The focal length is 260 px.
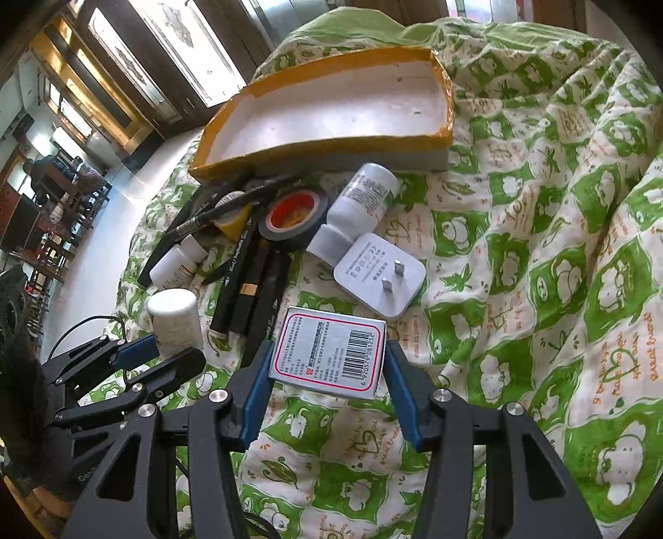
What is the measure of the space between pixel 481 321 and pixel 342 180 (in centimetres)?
15.7

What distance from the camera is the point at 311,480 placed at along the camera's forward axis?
0.123 m

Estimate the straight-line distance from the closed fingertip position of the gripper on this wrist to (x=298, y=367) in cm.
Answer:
3.4

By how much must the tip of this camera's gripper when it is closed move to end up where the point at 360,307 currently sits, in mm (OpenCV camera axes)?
(18, -18, 35)

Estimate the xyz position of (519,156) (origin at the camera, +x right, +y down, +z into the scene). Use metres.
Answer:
(0.157, -0.101, 0.149)

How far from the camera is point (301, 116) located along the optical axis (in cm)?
27.6

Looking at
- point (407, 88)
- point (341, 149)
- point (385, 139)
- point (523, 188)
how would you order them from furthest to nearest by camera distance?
1. point (407, 88)
2. point (341, 149)
3. point (385, 139)
4. point (523, 188)

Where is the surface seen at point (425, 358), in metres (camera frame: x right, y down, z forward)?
(0.055, 0.046, 0.136)

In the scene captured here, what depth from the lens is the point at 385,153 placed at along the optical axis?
0.178 meters

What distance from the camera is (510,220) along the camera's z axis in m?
0.125

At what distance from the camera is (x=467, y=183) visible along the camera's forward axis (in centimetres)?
17.0

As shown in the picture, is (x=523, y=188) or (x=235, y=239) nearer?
(x=523, y=188)

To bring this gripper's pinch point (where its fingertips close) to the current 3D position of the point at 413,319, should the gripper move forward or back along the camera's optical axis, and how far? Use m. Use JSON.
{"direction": "forward", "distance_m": 0.022}

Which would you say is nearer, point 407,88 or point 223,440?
point 223,440

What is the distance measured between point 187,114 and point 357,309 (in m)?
2.368

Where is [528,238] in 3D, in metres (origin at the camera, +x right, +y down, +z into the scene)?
(0.134, -0.027, 0.132)

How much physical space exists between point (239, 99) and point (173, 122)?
7.544 feet

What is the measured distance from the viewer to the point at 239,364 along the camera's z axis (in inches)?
7.00

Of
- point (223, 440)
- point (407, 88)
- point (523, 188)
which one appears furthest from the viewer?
point (407, 88)

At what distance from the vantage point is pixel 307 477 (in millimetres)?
124

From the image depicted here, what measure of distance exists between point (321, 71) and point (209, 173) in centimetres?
21.0

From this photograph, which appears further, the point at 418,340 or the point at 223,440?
the point at 418,340

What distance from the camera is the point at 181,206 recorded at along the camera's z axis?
10.74 inches

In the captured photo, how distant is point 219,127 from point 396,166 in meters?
0.264

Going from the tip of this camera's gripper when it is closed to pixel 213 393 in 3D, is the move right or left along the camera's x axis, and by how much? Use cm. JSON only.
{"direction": "left", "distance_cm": 4.2}

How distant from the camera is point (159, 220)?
27.3 centimetres
